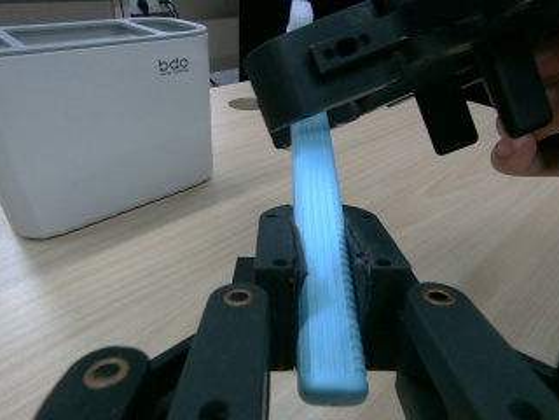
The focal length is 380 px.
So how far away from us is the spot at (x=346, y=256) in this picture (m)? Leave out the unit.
0.089
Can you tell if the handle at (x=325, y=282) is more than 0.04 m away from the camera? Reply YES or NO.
YES.
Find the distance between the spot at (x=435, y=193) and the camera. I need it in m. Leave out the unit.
0.306
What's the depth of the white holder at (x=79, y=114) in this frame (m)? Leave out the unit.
0.215
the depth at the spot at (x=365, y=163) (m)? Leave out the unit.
0.348
